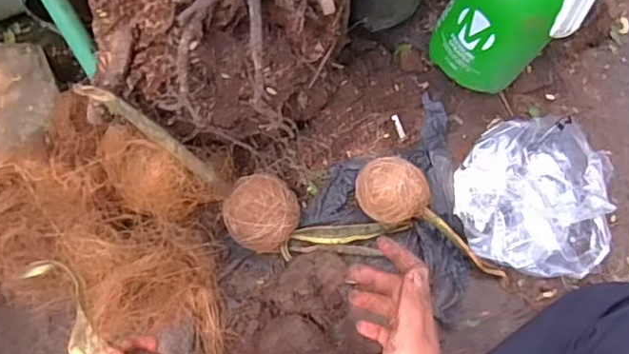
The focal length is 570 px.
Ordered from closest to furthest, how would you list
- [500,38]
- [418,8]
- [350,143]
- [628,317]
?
[628,317] → [500,38] → [350,143] → [418,8]

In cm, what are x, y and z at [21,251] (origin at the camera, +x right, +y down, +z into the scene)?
(-30.3, 7.7, 60.2)

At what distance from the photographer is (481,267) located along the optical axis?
0.661 metres

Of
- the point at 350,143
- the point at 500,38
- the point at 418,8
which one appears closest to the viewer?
the point at 500,38

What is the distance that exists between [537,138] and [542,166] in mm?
38

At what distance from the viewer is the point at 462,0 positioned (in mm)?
663

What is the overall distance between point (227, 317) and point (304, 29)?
1.077ft

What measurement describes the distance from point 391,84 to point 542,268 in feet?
1.004

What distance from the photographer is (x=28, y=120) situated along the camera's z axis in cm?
71.1

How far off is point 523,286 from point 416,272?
297mm

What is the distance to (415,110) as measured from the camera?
0.750m

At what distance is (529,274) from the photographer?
65.2cm

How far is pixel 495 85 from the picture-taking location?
71.7 cm

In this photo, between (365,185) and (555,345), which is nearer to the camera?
(555,345)

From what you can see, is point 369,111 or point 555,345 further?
point 369,111

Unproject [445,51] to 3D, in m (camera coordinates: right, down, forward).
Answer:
(0.168, -0.160, 0.715)

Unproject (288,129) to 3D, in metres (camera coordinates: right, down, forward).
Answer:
(-0.030, -0.056, 0.674)

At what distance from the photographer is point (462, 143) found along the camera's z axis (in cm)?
73.8

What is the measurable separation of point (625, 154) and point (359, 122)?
0.358 m

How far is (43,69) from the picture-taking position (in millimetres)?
743

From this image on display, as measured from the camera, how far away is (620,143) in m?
0.749

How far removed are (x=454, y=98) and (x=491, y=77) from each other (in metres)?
0.077
